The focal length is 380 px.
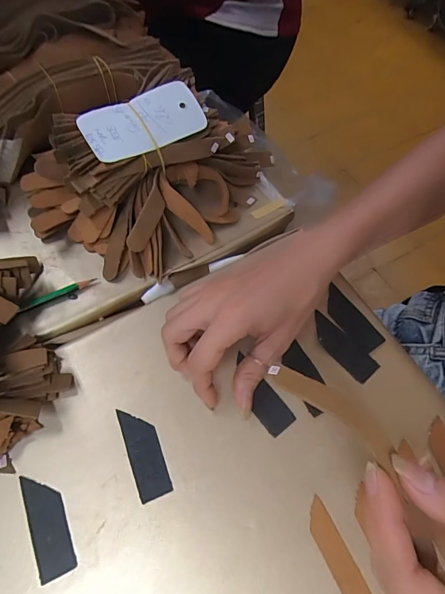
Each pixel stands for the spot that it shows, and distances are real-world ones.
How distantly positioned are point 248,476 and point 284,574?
0.060 meters

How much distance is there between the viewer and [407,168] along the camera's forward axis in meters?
0.323

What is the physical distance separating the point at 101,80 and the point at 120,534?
0.405 m

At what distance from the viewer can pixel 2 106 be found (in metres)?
0.352

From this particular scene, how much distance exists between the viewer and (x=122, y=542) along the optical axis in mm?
244

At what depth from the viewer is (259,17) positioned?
667 mm

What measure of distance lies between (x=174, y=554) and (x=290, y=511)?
0.263 feet

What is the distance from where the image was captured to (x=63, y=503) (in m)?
0.254

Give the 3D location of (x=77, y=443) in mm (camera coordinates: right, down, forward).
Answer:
(-104, 105, 272)

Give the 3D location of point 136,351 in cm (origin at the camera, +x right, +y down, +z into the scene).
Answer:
(-7.0, 4.4, 30.8)

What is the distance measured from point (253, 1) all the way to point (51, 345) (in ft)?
2.171

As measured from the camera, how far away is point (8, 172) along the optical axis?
1.209ft

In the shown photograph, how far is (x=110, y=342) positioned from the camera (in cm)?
31.1

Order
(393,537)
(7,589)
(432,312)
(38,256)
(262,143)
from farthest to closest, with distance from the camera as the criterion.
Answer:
1. (262,143)
2. (432,312)
3. (38,256)
4. (7,589)
5. (393,537)

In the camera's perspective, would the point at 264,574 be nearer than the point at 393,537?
No

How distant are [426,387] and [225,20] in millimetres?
675

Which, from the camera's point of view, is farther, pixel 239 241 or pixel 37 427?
pixel 239 241

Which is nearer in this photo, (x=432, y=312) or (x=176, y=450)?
(x=176, y=450)

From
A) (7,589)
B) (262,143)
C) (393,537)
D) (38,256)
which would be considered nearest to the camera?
(393,537)

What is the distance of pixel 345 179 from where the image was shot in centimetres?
142.0

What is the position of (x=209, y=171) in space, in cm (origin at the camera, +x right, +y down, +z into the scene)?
(-1.3, -12.0, 36.3)

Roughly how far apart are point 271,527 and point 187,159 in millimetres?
297

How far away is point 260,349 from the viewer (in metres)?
0.279
